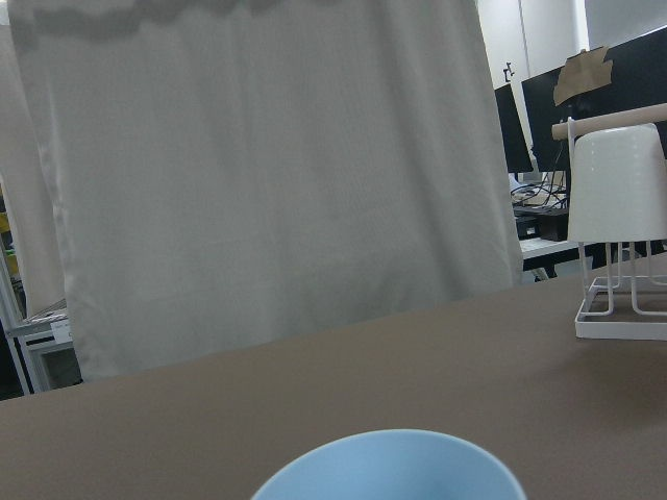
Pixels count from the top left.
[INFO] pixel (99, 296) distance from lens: 1.064 m.
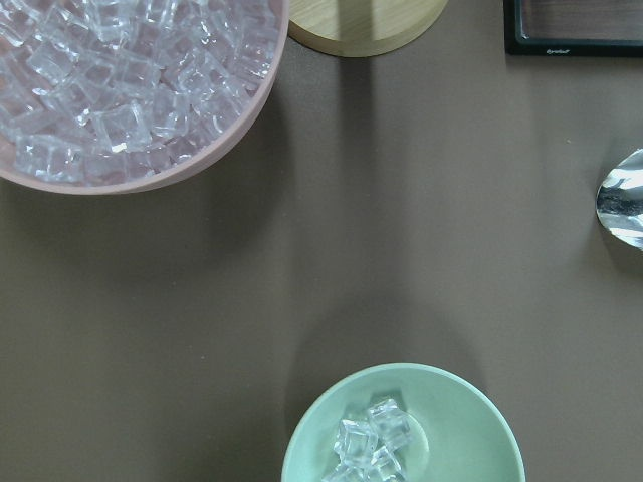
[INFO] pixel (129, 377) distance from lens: 0.317 m.
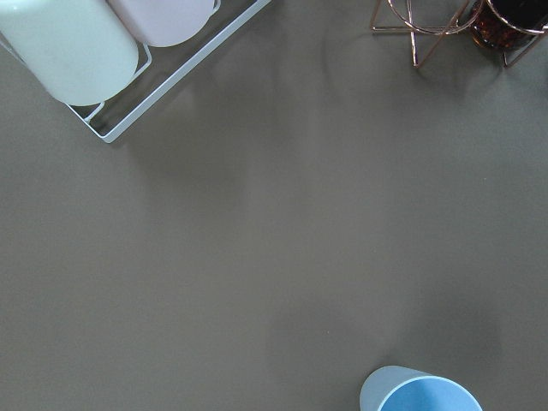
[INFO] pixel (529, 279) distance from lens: 0.353 m.
